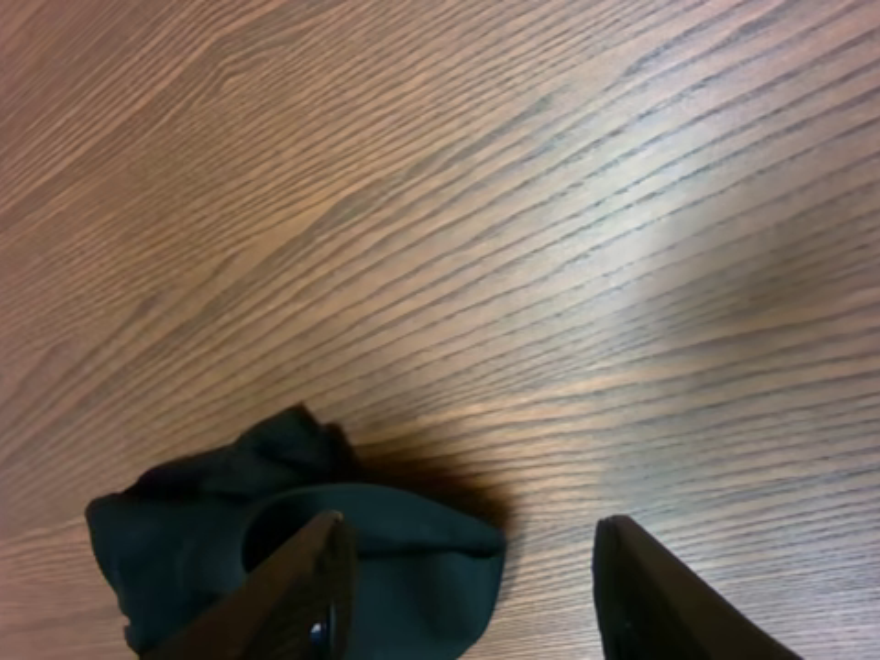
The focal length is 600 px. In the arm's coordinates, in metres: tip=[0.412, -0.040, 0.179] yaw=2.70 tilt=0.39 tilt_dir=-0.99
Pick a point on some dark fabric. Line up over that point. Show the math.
Dark fabric: pixel (189, 528)
Going straight down, the gripper lands at: (611, 315)
Gap right in the picture ≈ -0.237 m
Gap up in the picture ≈ -0.143 m
Picture right, in the arm's axes = (cos(yaw), sin(yaw)) = (cos(2.70), sin(2.70)) = (-0.904, 0.427)
Picture up, in the arm's axes = (-sin(yaw), cos(yaw)) = (-0.427, -0.904)
Move = gap right × picture right + gap up × picture up = -0.237 × (-0.904, 0.427) + (-0.143) × (-0.427, -0.904) = (0.275, 0.028) m
Goal = tip + move = (0.412, -0.040) + (0.275, 0.028) = (0.687, -0.012) m
Length of the move = √(0.275² + 0.028²) = 0.276 m
Already lined up (within 0.02 m)? 0.276 ≥ 0.02, so no
